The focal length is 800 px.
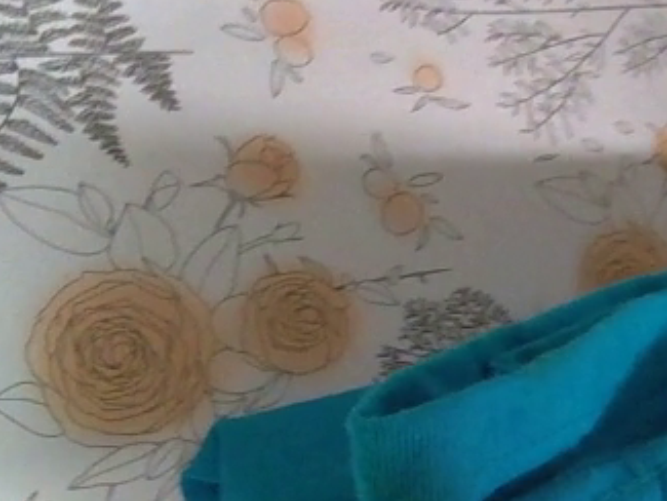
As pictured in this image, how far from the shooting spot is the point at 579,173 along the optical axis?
0.792 feet

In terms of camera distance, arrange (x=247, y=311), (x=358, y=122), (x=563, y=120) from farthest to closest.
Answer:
(x=563, y=120) → (x=358, y=122) → (x=247, y=311)

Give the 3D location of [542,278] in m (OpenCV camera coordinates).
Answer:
(0.061, 0.008, 0.227)

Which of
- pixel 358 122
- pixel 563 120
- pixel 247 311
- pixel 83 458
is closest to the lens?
pixel 83 458

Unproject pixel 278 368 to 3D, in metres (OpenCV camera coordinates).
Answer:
(-0.013, 0.029, 0.196)

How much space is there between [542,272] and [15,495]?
146 millimetres

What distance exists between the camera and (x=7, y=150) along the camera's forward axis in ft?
0.627

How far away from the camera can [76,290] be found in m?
0.187

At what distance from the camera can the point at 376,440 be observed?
96 millimetres

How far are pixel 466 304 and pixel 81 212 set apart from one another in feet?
0.328

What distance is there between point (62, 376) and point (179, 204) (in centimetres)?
4.9

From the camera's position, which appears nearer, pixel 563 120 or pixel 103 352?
pixel 103 352

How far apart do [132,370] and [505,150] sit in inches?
4.80

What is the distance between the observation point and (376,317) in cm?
20.8

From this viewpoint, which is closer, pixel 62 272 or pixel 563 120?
pixel 62 272

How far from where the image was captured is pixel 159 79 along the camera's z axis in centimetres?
20.7

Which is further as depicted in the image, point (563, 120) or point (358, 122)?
point (563, 120)

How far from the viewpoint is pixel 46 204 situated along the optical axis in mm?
191

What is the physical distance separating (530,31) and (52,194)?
0.149 meters

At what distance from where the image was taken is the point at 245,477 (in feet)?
0.573

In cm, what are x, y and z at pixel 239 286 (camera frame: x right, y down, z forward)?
(-2.3, 0.9, 19.9)

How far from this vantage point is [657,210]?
0.248 metres

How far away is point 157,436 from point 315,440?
0.036 meters
